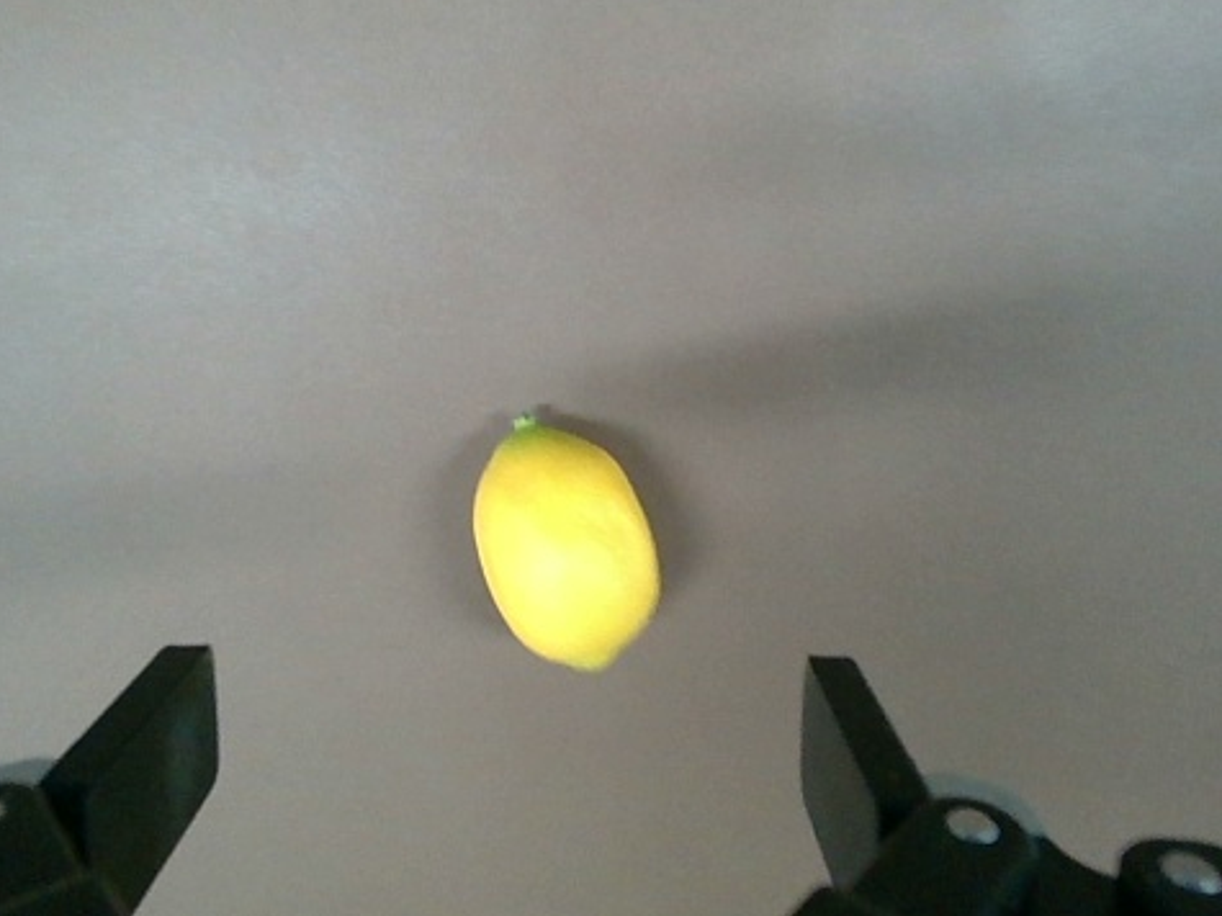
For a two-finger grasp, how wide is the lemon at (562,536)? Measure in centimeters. ~6.1 cm.
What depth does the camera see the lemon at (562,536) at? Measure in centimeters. ~34.4 cm.
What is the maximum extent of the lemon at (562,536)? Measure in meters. ~0.087 m.
